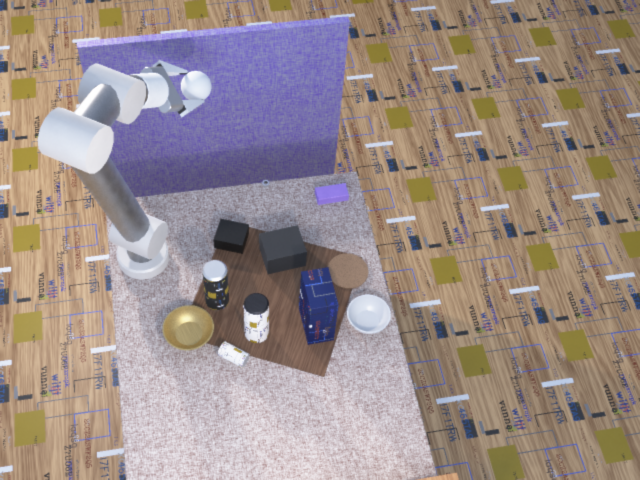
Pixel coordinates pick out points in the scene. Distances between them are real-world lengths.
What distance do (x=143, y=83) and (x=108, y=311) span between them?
1.432 meters

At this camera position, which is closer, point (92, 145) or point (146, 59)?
point (92, 145)

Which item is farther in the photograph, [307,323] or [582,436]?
[582,436]

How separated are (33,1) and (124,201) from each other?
2.356 meters

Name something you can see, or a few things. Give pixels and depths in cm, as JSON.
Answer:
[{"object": "coaster", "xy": [348, 271], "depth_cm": 215.2}, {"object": "block", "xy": [231, 236], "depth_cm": 215.1}]

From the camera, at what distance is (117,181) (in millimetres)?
1778

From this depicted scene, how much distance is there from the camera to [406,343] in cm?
305.4

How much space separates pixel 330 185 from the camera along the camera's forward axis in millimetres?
2269

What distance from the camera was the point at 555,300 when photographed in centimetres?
317.6

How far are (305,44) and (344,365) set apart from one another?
2.601ft

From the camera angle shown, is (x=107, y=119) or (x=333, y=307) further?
(x=333, y=307)

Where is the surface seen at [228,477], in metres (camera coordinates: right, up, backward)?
(-0.184, -0.478, -1.872)

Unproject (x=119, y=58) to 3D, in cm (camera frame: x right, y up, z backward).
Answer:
(-47.3, 42.8, -219.0)

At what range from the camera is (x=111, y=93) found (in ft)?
5.673

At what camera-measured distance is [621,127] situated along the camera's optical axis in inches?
143.11

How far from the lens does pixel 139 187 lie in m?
2.603

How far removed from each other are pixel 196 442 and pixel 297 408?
221mm

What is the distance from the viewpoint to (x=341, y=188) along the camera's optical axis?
2.266 m
